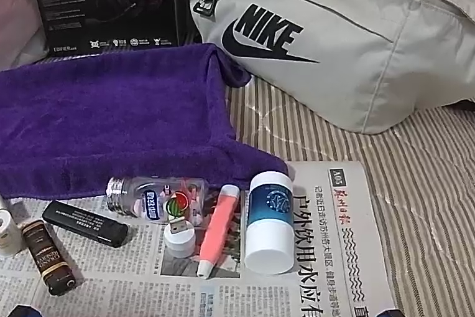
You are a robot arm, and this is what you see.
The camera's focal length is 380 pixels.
the white bottle aperture needed (cm): 3.3
longest extent of the white bottle (cm): 8.1
measured distance the grey Nike bag at [332, 14] to the white bottle at [270, 191] (cm): 19.8
the pink pen depth value (cm): 29.3
